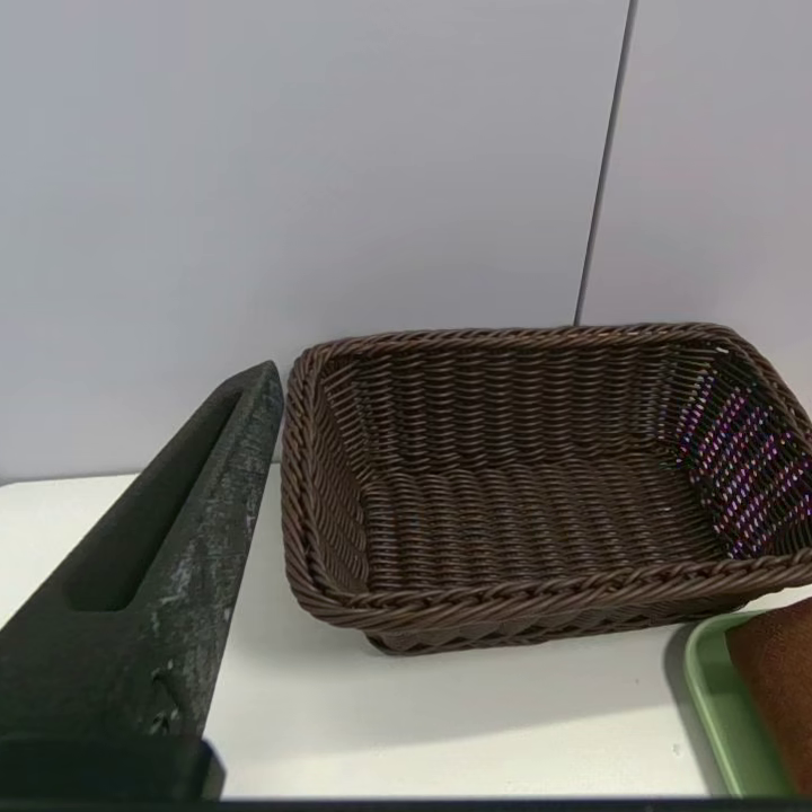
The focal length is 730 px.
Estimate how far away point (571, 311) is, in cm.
47.5
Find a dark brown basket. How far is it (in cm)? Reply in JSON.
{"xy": [568, 480], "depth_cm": 50.8}
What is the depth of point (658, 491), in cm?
50.6
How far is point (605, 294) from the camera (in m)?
0.470
